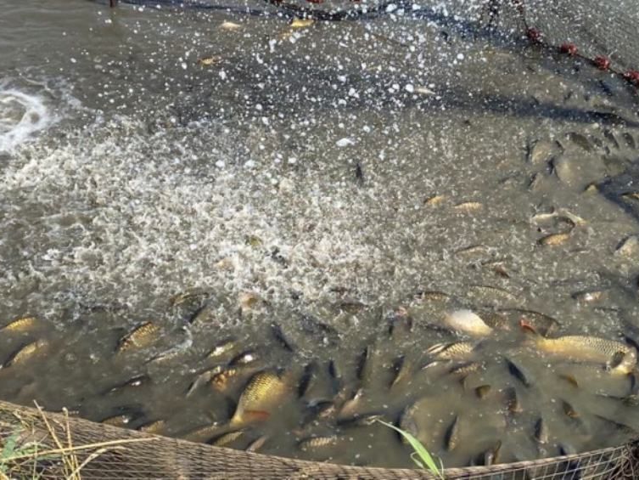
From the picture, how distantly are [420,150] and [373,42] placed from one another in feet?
8.00

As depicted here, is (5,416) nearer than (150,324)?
Yes

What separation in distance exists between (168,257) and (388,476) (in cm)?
299

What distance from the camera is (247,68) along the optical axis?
8.41 meters

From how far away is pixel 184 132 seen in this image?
7296mm

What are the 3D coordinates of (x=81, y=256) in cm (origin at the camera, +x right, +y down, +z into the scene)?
(-197, 14, 581)

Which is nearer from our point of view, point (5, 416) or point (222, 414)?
point (5, 416)

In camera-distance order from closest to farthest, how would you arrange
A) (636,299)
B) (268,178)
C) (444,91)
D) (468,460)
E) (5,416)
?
1. (5,416)
2. (468,460)
3. (636,299)
4. (268,178)
5. (444,91)

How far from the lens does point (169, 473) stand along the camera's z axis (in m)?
3.43

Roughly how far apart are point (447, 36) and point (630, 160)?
3.09m

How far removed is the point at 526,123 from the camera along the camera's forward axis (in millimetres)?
7716

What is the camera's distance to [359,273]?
5808 mm

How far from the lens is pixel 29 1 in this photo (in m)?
9.50

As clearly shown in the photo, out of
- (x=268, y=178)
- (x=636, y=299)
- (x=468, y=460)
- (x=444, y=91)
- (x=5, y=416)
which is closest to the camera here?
(x=5, y=416)

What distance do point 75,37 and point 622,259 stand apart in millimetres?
6862

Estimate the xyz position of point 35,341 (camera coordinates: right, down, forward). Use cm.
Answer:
(-207, 74, 510)

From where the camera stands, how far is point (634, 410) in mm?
4864

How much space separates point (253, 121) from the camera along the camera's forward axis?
7.53 m

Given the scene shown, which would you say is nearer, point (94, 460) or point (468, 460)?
point (94, 460)

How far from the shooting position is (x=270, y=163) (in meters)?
6.94

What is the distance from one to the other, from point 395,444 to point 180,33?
6384mm

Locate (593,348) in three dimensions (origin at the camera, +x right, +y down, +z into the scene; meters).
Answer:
(2.03, 0.81, 5.23)

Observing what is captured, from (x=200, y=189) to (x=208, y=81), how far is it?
6.81ft
